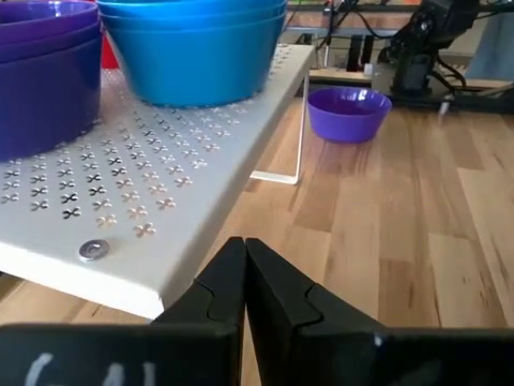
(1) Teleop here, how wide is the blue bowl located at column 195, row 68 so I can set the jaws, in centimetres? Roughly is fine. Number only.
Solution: 4
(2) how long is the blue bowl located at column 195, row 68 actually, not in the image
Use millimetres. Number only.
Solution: 93
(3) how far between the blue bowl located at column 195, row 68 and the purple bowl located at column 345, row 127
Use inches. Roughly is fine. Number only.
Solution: 13
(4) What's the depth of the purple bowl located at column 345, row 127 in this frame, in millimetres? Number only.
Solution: 482
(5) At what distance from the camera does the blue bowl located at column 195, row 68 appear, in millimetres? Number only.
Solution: 201
